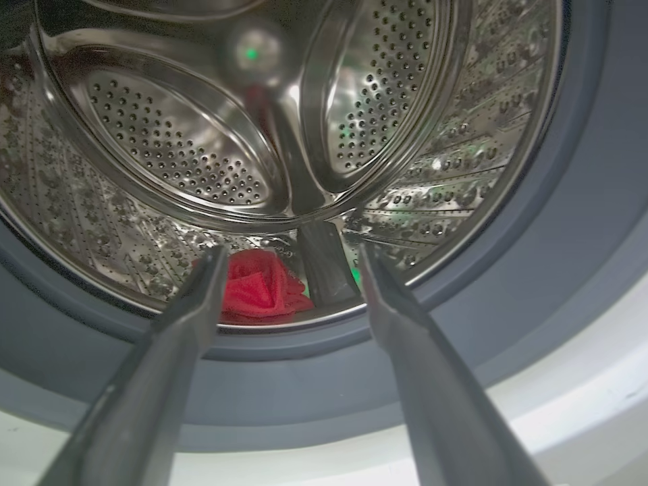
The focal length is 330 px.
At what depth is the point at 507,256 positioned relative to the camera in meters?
0.220

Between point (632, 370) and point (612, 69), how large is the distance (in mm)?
180

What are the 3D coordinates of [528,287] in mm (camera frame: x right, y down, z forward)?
(118, 26, 199)

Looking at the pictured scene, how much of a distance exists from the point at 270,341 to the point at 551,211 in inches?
8.09

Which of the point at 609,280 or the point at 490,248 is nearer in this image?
the point at 609,280

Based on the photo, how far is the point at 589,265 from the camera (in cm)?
17.1

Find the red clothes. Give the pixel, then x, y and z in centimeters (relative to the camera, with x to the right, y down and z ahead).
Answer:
[262, 286], at (-5.4, 3.9, 29.0)

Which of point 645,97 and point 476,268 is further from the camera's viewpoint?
point 476,268

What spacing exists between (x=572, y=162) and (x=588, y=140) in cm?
1.4

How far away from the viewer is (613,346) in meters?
0.201

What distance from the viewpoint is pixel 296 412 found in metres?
0.206

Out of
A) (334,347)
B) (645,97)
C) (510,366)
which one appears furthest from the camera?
(334,347)

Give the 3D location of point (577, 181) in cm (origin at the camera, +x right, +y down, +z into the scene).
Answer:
(13.5, -3.3, 18.1)

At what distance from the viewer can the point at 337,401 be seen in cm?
21.2

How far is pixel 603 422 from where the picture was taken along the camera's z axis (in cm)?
22.1

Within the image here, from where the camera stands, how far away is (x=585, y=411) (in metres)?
0.226

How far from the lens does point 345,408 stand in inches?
8.18

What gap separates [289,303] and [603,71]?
249 mm
